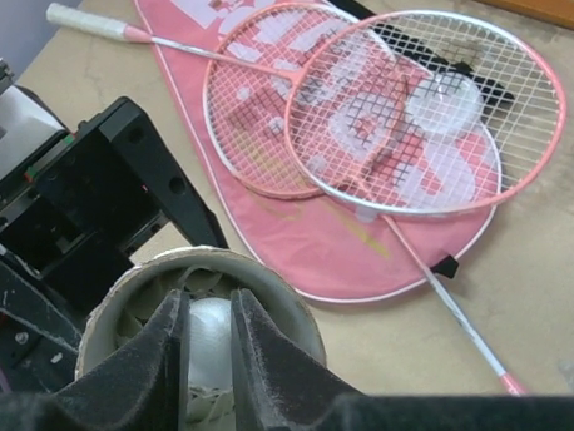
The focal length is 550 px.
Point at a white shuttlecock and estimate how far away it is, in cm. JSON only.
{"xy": [211, 308], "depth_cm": 14.4}
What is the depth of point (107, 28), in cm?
70.7
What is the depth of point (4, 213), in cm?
25.3
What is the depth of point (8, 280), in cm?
25.0
